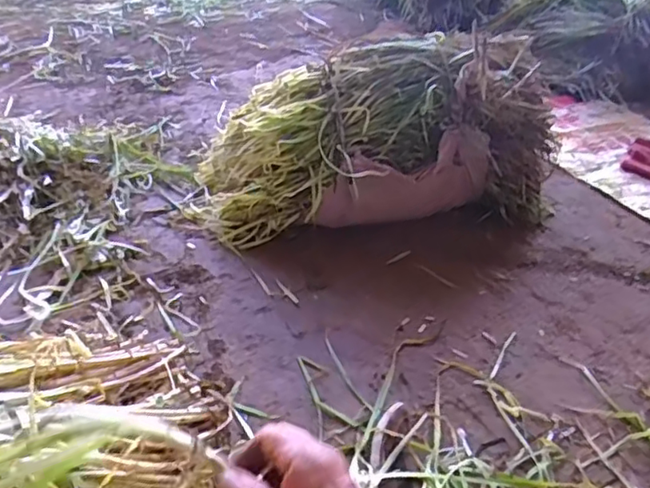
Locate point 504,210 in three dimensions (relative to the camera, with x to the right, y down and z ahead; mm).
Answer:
(415, -77, 1422)

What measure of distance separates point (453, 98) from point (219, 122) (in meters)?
0.733

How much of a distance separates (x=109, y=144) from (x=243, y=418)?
2.933 feet

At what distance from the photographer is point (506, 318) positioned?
117.4cm

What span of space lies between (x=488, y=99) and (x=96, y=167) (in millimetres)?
906

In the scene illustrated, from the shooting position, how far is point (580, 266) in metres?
1.329

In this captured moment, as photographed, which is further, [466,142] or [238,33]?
[238,33]

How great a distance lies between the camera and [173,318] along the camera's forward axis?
109.0cm

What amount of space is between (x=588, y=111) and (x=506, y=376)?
52.80 inches

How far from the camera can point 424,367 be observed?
3.407ft

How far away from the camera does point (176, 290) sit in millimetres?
1164

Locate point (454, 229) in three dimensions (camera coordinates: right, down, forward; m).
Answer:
(0.286, -0.033, 1.353)

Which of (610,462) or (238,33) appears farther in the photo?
(238,33)

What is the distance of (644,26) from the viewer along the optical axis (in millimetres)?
2263

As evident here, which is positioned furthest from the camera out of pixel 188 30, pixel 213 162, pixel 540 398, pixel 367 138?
pixel 188 30

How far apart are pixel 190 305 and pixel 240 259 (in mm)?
159

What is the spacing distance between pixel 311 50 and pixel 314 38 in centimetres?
15.8

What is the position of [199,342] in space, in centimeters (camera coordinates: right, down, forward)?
(-21.5, 16.7, 105.0)

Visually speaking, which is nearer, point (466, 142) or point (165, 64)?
point (466, 142)

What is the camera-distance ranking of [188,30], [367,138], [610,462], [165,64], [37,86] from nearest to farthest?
1. [610,462]
2. [367,138]
3. [37,86]
4. [165,64]
5. [188,30]

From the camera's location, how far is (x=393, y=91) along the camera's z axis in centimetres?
127.4

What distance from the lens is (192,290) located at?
116.8 centimetres

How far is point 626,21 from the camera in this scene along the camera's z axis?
2.289 meters
